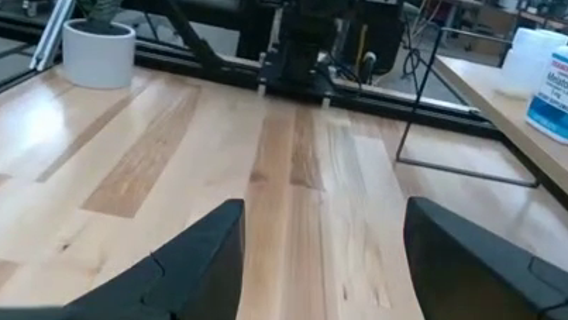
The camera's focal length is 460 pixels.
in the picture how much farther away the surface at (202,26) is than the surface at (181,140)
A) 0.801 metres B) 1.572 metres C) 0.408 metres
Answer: A)
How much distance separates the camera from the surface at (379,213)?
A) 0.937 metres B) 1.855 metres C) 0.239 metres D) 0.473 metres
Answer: D)
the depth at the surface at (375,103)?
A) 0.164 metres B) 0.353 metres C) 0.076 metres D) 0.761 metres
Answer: D)
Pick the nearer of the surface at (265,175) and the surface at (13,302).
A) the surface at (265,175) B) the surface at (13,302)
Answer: B)
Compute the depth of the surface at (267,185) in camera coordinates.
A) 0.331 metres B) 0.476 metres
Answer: B)
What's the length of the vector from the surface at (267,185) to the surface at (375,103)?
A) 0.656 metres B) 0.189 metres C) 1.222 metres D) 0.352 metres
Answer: D)
